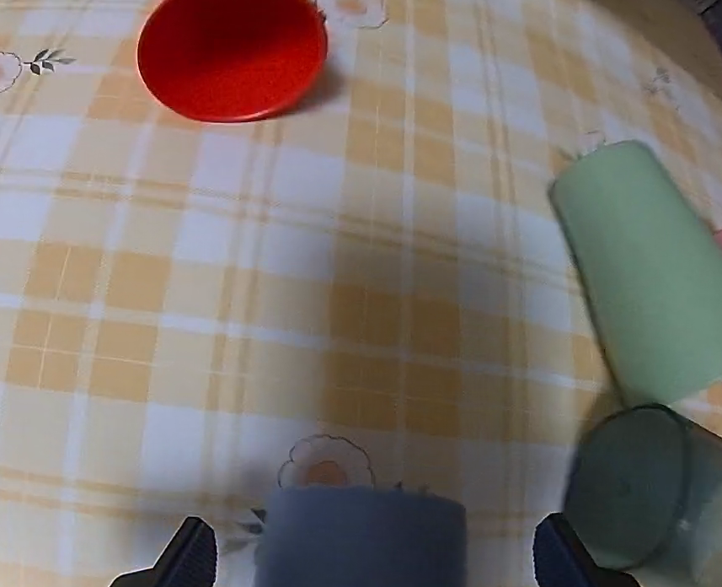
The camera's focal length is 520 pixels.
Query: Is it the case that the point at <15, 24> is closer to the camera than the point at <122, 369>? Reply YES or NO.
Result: NO
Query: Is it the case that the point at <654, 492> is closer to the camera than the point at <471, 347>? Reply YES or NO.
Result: YES
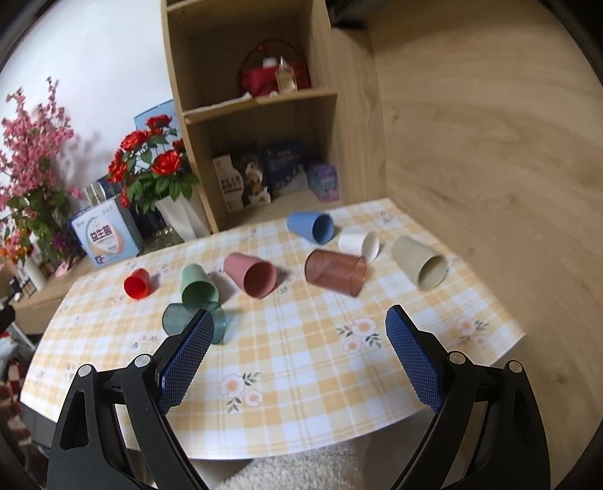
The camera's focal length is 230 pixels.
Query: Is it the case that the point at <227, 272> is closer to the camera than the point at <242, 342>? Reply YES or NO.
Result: NO
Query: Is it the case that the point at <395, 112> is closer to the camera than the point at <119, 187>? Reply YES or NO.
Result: YES
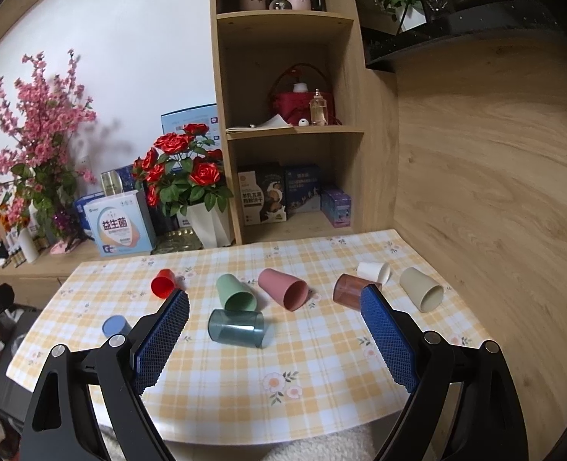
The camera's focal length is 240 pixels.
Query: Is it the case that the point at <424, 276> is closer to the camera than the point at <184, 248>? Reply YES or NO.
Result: YES
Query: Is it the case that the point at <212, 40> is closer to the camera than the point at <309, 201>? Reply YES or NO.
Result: YES
